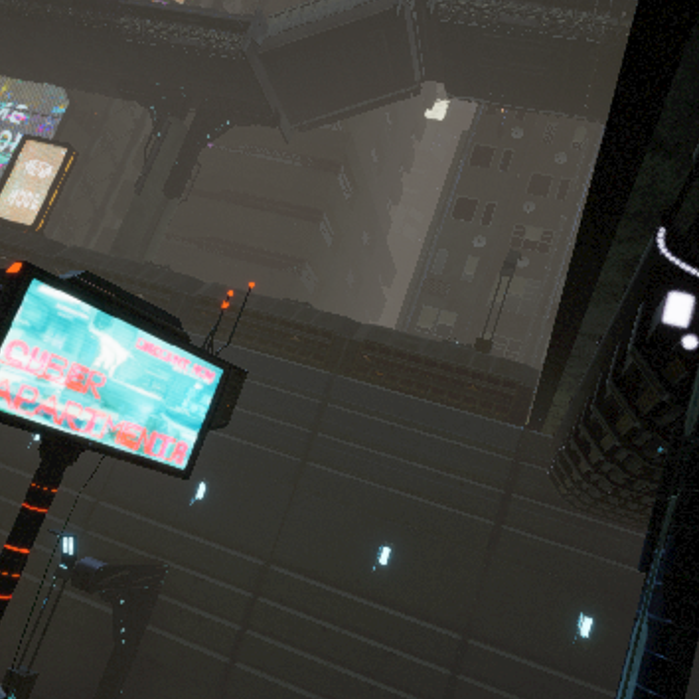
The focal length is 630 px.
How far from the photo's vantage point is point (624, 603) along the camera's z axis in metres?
15.8

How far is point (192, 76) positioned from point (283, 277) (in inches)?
389

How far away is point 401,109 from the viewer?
46.6 m

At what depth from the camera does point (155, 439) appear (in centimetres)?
735

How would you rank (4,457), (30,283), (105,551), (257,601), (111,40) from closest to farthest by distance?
1. (30,283)
2. (257,601)
3. (105,551)
4. (4,457)
5. (111,40)

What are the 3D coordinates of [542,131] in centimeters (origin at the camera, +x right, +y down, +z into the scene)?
(1011, -1123, 3354)

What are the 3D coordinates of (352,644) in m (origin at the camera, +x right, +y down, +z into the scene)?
(0.10, 8.18, 16.80)

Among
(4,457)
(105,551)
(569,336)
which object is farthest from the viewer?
(4,457)

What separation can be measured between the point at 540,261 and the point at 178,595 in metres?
22.6

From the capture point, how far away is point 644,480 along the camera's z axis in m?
9.74

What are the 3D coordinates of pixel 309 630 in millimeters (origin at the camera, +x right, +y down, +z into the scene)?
(-1115, 7924, 17173)

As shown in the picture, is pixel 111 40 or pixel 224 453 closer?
pixel 224 453

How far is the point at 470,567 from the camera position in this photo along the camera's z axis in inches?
668

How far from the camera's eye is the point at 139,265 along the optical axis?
23.5m

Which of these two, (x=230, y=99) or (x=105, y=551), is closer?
(x=105, y=551)

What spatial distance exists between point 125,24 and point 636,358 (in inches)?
1072

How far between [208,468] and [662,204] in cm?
1598

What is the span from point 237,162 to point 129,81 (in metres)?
7.42

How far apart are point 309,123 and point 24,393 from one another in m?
25.2

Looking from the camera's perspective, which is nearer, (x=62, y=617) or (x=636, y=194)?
(x=636, y=194)

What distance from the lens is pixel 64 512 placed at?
786 inches

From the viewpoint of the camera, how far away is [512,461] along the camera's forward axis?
17.5m

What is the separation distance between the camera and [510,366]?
19260mm
